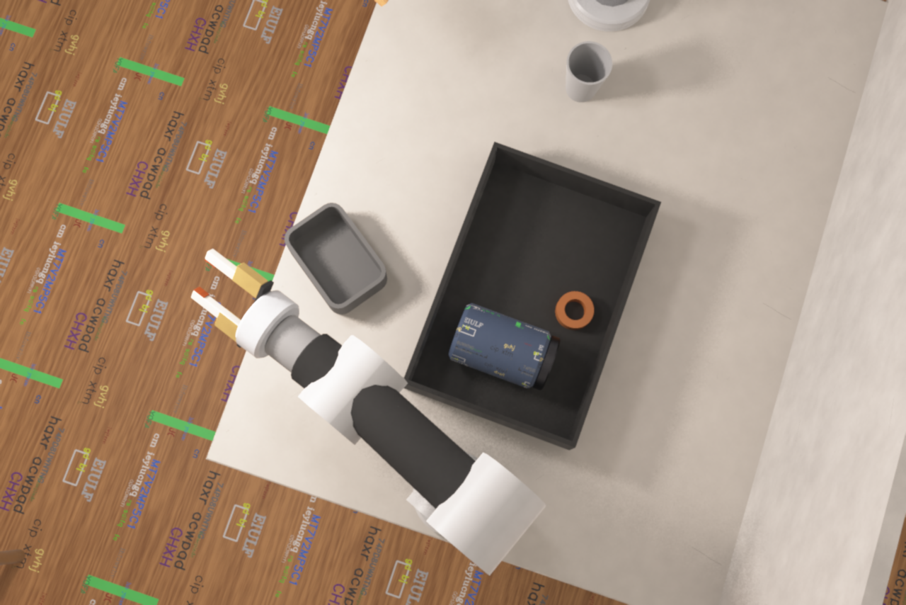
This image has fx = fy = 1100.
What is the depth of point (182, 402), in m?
2.422
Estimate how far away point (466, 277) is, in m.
1.661
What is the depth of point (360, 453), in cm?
161.4
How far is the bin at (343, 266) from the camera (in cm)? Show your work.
Physical size ≈ 15.3 cm
Edge pixels: (307, 216), (366, 299)
Size in the image = √((366 − 307)² + (299 − 216)²) = 102 px
Distance = focal length × physical size ÷ size in the image = 1100 × 15.3 ÷ 102 = 165.0 cm
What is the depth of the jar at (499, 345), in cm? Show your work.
Physical size ≈ 14.3 cm
Edge pixels: (456, 329), (552, 365)
Size in the image = √((552 − 456)² + (365 − 329)²) = 103 px
Distance = focal length × physical size ÷ size in the image = 1100 × 14.3 ÷ 103 = 152.7 cm
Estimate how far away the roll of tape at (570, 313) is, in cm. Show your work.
Physical size ≈ 5.7 cm
Edge pixels: (560, 324), (587, 297)
Size in the image = √((587 − 560)² + (324 − 297)²) = 38 px
Distance = focal length × physical size ÷ size in the image = 1100 × 5.7 ÷ 38 = 165.0 cm
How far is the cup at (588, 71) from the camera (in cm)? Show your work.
Physical size ≈ 9.0 cm
Edge pixels: (587, 101), (590, 41)
Size in the image = √((590 − 587)² + (101 − 41)²) = 60 px
Distance = focal length × physical size ÷ size in the image = 1100 × 9.0 ÷ 60 = 165.0 cm
